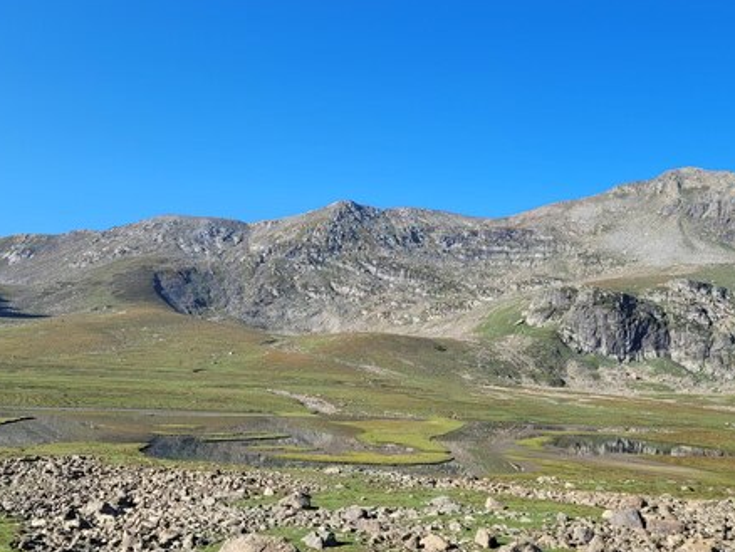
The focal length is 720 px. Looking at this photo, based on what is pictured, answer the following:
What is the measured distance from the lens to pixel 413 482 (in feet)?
217

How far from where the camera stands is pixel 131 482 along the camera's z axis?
184 feet

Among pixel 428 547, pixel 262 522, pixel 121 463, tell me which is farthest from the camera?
pixel 121 463

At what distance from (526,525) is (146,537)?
2127cm

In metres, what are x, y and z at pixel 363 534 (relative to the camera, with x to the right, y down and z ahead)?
(-0.22, 13.49, 37.31)

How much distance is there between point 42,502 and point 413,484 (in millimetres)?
31750

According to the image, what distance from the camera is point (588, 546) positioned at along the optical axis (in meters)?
35.5

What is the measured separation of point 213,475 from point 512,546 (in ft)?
117

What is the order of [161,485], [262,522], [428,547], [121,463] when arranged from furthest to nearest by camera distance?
[121,463] → [161,485] → [262,522] → [428,547]

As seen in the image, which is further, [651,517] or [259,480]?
[259,480]

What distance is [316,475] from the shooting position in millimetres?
67107

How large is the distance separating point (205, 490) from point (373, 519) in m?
15.9

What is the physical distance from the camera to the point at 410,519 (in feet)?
138

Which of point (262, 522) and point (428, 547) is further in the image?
point (262, 522)

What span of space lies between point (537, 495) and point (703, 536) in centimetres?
2240

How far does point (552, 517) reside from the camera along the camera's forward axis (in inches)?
1777

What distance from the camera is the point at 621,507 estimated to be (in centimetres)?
4919

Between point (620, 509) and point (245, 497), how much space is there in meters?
24.9

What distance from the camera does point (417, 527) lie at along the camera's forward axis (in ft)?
129

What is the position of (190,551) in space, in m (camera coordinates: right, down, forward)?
(-8.05, 12.56, 32.65)

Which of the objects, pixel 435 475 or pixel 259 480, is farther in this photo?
pixel 435 475

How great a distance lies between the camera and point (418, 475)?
76.5 metres

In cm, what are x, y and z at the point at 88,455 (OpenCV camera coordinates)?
(-2963, 1915, 7623)
